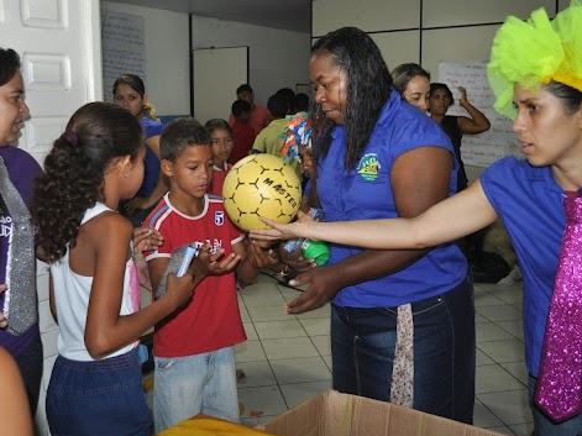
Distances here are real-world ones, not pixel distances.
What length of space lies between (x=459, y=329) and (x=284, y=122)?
4.24 m

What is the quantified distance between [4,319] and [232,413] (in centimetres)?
91

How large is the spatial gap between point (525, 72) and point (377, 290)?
751 millimetres

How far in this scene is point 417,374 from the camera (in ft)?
6.17

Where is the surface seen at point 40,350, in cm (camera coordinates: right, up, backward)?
(-84, -44, -205)

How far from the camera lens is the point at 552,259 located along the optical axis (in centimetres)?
153

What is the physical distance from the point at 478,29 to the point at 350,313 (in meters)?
6.59

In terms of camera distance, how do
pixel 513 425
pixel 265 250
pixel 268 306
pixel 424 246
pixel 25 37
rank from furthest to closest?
pixel 268 306 > pixel 513 425 > pixel 25 37 > pixel 265 250 > pixel 424 246

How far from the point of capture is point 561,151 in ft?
4.91

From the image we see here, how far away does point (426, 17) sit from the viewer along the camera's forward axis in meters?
8.04

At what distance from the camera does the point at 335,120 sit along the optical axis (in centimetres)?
194

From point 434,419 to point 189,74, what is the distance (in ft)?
31.5

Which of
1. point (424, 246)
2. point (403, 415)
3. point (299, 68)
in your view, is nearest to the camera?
point (403, 415)

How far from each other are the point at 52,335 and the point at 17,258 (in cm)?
100

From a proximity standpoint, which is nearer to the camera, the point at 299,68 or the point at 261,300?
the point at 261,300

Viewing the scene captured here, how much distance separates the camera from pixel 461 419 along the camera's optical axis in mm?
2011

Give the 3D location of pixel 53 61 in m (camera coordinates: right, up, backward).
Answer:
(-1.07, 0.71, -2.75)

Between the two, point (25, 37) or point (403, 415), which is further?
point (25, 37)

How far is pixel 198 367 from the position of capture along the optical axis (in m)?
2.20

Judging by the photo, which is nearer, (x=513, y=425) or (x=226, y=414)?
(x=226, y=414)

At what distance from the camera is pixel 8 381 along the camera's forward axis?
83cm

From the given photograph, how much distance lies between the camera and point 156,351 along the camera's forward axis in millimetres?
2210

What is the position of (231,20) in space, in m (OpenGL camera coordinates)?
(-1.05, 3.50, -10.95)
